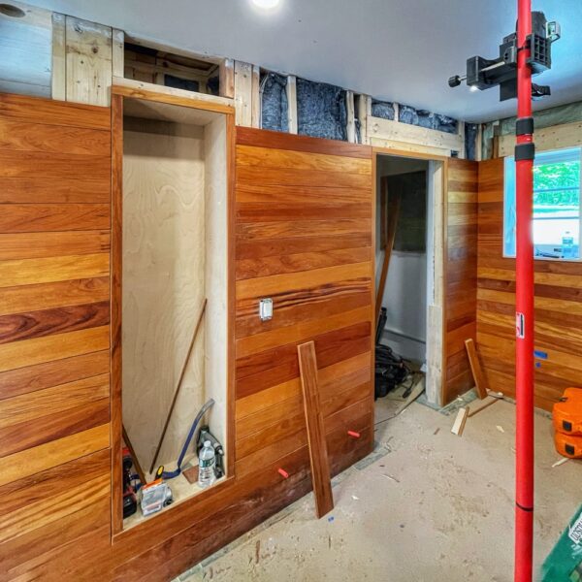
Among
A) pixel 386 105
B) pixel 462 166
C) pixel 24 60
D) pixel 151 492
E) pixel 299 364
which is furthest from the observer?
pixel 462 166

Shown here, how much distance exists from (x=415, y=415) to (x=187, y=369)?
2176 mm

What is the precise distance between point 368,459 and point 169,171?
2363 millimetres

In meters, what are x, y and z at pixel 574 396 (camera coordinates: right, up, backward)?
(2.17, -0.80, -2.74)

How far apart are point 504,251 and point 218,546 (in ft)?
10.7

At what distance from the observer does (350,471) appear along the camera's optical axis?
2.51 metres

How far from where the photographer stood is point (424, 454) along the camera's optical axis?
2711 millimetres

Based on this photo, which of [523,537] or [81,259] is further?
[81,259]

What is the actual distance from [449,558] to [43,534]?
1.91 metres

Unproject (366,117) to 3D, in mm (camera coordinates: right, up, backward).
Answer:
(520, 1199, -2479)

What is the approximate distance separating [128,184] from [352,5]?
51.4 inches

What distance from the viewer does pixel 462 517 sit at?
2119 millimetres

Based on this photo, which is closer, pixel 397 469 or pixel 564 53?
pixel 564 53

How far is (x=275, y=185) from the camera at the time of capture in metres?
1.98

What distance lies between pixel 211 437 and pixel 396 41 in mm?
2309

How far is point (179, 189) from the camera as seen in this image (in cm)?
200

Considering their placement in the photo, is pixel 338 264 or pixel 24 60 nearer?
pixel 24 60

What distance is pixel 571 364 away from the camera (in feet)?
9.82

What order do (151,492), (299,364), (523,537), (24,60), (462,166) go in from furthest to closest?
1. (462,166)
2. (299,364)
3. (151,492)
4. (24,60)
5. (523,537)

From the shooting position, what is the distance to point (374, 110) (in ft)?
8.34

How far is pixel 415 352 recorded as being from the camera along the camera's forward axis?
436cm

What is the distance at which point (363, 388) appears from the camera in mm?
2582

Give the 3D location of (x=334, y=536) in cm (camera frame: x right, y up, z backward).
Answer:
(24, -137, -200)
